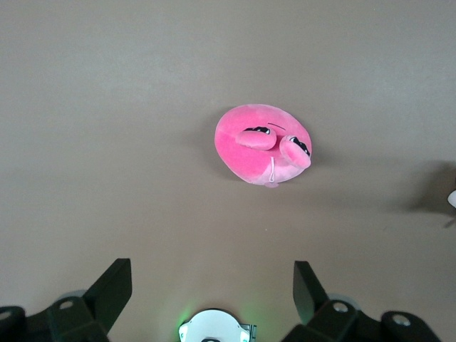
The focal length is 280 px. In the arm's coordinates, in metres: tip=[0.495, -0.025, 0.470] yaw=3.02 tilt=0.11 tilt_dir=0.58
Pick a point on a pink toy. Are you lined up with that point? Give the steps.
Pink toy: at (263, 144)
Where the gripper would land: (240, 176)
Error right in the picture ≈ 0.039 m
Error up in the picture ≈ 0.065 m
Picture right, in the arm's axes = (cos(yaw), sin(yaw)) = (cos(3.02), sin(3.02)) = (-0.993, 0.121)
Picture up, in the arm's axes = (-sin(yaw), cos(yaw)) = (-0.121, -0.993)
Move = error right * picture right + error up * picture up = 0.039 * (-0.993, 0.121) + 0.065 * (-0.121, -0.993) = (-0.047, -0.060) m
New position = tip + move = (0.495, -0.025) + (-0.047, -0.060) = (0.448, -0.085) m
Length of the move = sqrt((-0.047)^2 + (-0.060)^2) = 0.076 m
Lined up (within 0.02 m)? 0.076 >= 0.02, so no
